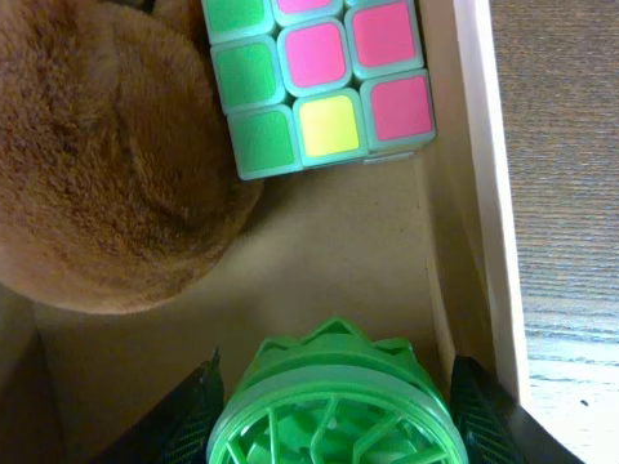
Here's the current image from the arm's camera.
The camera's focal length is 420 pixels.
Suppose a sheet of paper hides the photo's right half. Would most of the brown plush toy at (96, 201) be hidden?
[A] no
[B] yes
[A] no

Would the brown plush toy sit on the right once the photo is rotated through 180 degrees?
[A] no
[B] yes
[B] yes

